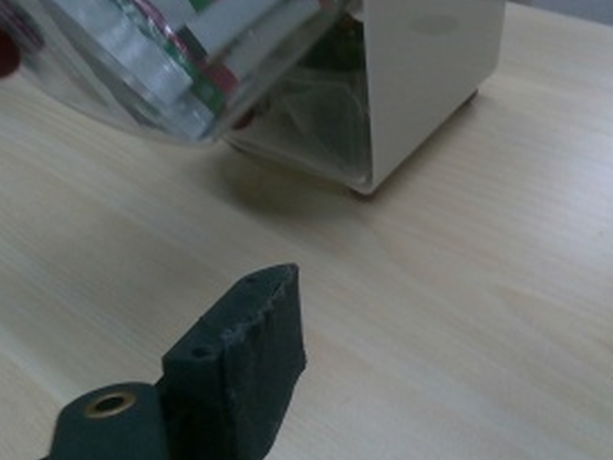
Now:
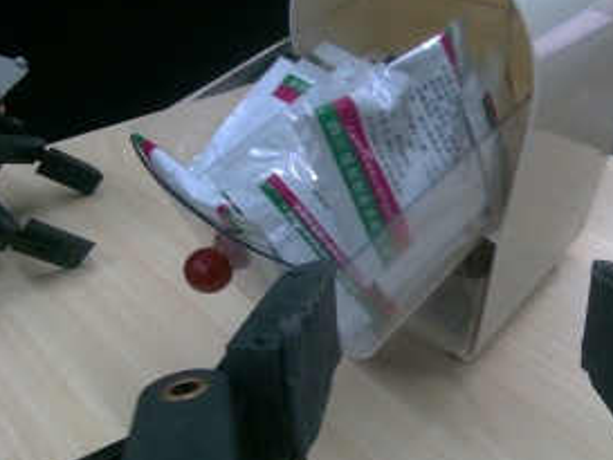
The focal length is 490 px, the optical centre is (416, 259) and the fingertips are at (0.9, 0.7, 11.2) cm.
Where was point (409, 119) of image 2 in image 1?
out of view
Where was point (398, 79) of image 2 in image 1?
out of view
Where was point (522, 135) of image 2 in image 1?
out of view
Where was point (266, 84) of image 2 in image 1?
out of view
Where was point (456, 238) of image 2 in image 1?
out of view
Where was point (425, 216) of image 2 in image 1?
out of view
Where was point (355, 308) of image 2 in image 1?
[165, 62]
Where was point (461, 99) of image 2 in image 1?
out of view
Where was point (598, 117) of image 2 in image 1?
out of view
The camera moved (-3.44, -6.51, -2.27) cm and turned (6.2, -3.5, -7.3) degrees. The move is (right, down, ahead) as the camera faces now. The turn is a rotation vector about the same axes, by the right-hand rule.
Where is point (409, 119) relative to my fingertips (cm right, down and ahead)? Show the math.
Match in image 1: out of view, so can't triangulate
Depth by eye ~ 16.4 cm
Right of the camera = (x - centre x) * depth / focal length = (409 - 416) * 16.4 / 490 = -0.2 cm
Down from the camera = (y - centre y) * depth / focal length = (119 - 259) * 16.4 / 490 = -4.7 cm
From the fingertips = (right, down, depth) - fingertips = (-0.2, -4.7, 16.4) - (0.9, 0.7, 11.2) = (-1.1, -5.4, 5.2) cm
Between the fingers? no
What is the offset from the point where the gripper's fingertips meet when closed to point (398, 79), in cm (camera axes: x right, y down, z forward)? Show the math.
Match in image 1: out of view, so can't triangulate
Depth by eye ~ 15.9 cm
Right of the camera = (x - centre x) * depth / focal length = (398 - 416) * 15.9 / 490 = -0.6 cm
Down from the camera = (y - centre y) * depth / focal length = (79 - 259) * 15.9 / 490 = -5.8 cm
From the fingertips = (right, down, depth) - fingertips = (-0.6, -5.8, 15.9) - (0.9, 0.7, 11.2) = (-1.5, -6.5, 4.7) cm
Between the fingers? no
